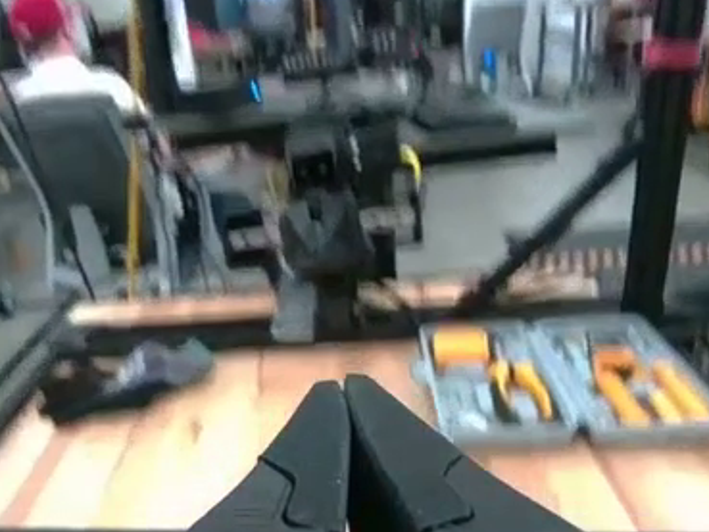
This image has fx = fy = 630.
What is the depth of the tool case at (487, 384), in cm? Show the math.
True span ≈ 13.4 cm
Edges: (430, 388), (564, 381)
Span in the image = √((564 − 430)² + (388 − 381)²) = 134 px
Distance from the camera = focal length × true span ÷ span in the image = 630 × 13.4 ÷ 134 = 63.0 cm
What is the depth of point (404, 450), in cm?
7.5
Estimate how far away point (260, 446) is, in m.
0.617
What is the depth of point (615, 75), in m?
5.134
